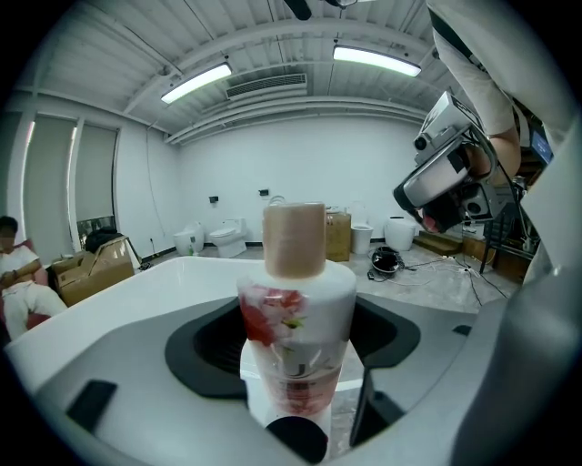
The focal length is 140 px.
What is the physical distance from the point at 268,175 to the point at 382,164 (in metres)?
2.155

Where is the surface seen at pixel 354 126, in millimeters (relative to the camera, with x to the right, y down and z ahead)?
(1148, -1976, 2070)

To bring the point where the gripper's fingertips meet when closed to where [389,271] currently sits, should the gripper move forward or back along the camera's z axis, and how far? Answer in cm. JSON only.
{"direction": "forward", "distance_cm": 110.8}

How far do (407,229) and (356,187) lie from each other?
113.7 centimetres

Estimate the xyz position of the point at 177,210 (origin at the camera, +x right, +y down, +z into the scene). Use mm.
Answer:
(-2635, -477, 2590)

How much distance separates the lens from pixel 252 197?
2.534 m

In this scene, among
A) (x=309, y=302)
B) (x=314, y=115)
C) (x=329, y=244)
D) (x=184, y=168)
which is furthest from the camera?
(x=184, y=168)

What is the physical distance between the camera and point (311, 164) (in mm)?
2309

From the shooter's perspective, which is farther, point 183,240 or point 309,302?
point 183,240

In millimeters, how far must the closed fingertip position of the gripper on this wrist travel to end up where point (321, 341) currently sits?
43

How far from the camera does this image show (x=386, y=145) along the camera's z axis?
2.066 metres

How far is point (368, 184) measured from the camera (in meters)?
2.269

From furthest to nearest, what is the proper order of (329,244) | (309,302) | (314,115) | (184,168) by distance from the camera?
(184,168) > (314,115) > (329,244) > (309,302)

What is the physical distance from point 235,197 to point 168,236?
1727mm

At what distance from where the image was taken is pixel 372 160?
217.1cm

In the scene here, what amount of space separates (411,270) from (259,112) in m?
3.257

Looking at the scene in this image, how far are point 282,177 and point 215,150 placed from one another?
62.27 inches

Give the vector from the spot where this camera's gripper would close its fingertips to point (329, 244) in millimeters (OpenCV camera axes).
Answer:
(469, 114, 1627)

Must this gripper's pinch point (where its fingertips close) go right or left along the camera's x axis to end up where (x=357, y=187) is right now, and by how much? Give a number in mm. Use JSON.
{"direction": "right", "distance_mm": 1178}

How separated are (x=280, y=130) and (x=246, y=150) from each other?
29.37 inches

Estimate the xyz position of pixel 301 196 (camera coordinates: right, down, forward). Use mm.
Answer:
(157, -643, 2442)

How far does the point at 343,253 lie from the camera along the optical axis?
5.805 feet

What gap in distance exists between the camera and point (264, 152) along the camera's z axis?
2.341 m

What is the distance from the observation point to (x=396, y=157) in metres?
2.094

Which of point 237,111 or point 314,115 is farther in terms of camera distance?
point 314,115

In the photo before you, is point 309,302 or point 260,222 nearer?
point 309,302

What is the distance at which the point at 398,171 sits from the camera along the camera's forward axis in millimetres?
2140
